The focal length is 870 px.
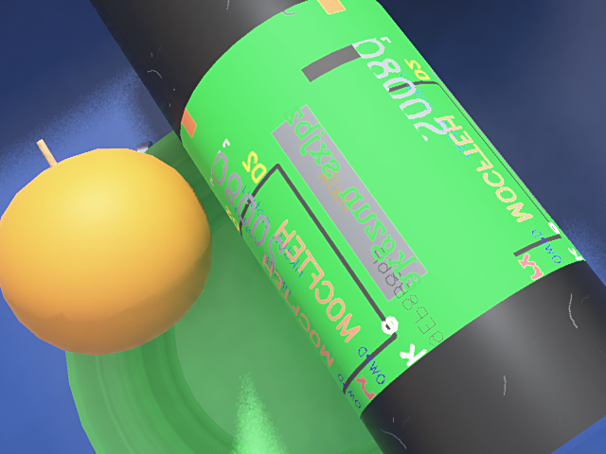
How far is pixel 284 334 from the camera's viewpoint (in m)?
0.379

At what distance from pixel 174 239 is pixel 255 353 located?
0.099m

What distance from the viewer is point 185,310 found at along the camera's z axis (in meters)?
0.312

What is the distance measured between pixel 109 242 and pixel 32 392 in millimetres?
188

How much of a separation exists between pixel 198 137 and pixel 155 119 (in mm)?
174

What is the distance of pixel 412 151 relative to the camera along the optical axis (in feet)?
0.848

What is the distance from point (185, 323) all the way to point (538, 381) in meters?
0.184

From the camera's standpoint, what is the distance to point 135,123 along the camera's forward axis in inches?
18.09

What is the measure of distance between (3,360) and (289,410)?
0.526 feet

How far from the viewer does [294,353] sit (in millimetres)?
379

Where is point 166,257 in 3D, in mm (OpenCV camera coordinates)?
(-46, 10, 292)

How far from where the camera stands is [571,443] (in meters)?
0.406

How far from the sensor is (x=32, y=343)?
1.452 ft

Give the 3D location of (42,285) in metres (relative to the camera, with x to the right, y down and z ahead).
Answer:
(-0.085, 0.019, 0.285)

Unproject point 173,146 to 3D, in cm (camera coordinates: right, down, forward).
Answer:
(-5.4, -3.4, 36.4)

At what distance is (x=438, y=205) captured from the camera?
0.251 meters

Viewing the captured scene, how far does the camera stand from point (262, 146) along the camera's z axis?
27.1 centimetres
